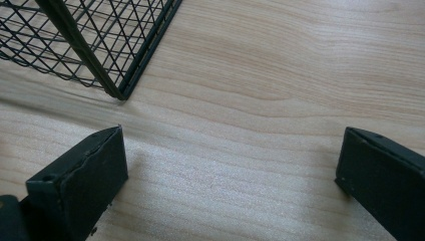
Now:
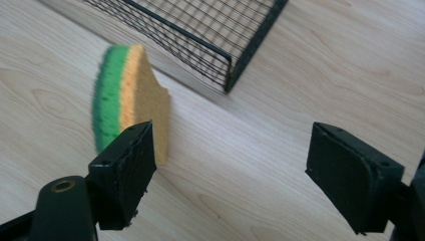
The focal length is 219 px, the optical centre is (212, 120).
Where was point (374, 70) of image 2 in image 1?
[373, 8]
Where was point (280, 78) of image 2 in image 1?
[223, 53]
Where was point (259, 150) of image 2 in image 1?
[217, 207]
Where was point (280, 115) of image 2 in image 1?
[243, 116]
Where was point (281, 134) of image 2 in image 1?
[257, 153]
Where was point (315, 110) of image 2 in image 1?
[309, 89]
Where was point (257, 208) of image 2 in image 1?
out of view
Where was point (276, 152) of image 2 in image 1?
[260, 199]
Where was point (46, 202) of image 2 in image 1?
on the gripper
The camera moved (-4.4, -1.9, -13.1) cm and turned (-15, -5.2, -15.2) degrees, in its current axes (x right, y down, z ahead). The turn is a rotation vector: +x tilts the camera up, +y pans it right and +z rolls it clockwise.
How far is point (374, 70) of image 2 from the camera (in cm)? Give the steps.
Same point in image 1: (373, 8)
Lens distortion: small
Without the rotation = (373, 8) rotated by (15, 5.2, 15.2) degrees = (478, -25)
Shift in x = 478 − 374 = 104 px
Pixels from centre = 478 − 212 = 266 px
Depth = (focal length × move right − pixels from centre × move ahead) ÷ shift = (219 × (-4.4) − 266 × (-13.1)) ÷ 104 = (-963.6 − (-3484.6)) ÷ 104 = 2521 ÷ 104 = 24.2 cm
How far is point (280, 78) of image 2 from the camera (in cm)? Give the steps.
Same point in image 1: (223, 53)
Lens distortion: small
Without the rotation = (223, 53) rotated by (15, 5.2, 15.2) degrees = (274, -8)
Shift in y = -8 − 78 = -86 px
Pixels from centre = -8 − 120 = -128 px
Depth = (focal length × move down − pixels from centre × move ahead) ÷ shift = (219 × (-1.9) − (-128) × (-13.1)) ÷ (-86) = (-416.1 − 1676.8) ÷ (-86) = -2092.9 ÷ (-86) = 24.3 cm
